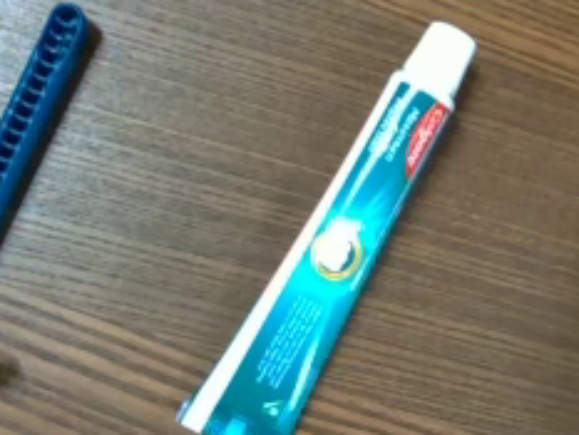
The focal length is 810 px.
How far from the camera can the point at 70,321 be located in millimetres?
251

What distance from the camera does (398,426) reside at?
25.2cm

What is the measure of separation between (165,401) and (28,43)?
11.7cm

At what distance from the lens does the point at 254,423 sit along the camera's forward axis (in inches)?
9.64

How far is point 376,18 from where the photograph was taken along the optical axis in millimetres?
259

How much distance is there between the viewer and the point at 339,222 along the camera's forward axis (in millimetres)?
238

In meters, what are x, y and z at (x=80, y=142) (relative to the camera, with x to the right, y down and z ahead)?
(-0.063, -0.022, 0.254)

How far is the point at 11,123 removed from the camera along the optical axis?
0.807 ft

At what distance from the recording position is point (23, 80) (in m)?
0.246

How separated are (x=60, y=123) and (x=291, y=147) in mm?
71

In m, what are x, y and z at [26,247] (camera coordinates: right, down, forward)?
(-0.079, 0.009, 0.252)

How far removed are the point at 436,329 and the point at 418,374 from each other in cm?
1.5

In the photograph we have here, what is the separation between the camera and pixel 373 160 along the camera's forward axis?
0.237 m

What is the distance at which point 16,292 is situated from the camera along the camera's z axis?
251mm

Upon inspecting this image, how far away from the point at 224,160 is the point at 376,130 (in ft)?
0.161

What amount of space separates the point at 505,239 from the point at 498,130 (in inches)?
1.40

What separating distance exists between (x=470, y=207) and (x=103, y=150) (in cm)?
11.6

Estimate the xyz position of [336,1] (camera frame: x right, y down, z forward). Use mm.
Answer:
(16, -68, 259)
